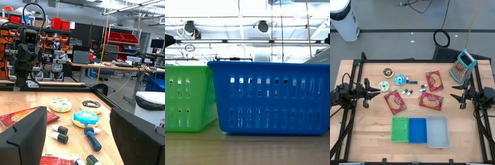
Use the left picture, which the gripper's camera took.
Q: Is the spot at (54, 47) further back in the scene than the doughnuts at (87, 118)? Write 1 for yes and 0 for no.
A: 1
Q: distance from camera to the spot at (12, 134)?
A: Close to 0.06 m.
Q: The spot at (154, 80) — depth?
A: I'd estimate 3.14 m.
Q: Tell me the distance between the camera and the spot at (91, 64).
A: Roughly 2.44 m from the viewpoint.
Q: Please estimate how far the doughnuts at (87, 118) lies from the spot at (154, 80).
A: It comes to 2.97 m.
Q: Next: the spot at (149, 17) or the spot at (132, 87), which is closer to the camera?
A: The spot at (132, 87) sits closer.
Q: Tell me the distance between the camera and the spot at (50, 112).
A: It's about 0.52 m away.
